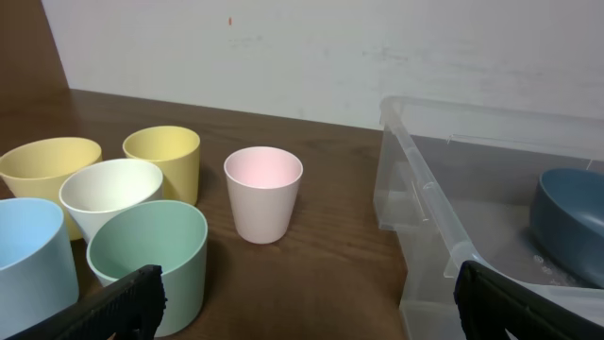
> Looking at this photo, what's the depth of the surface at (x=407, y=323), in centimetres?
Close to 26.0 cm.
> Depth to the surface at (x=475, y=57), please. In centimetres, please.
52.0 cm from the camera.
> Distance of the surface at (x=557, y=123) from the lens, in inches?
It's 14.2 in away.
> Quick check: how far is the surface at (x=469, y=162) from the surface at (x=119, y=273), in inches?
I'd say 15.7 in.
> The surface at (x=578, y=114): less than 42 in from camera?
Yes.
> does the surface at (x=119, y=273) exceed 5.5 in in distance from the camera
Yes.
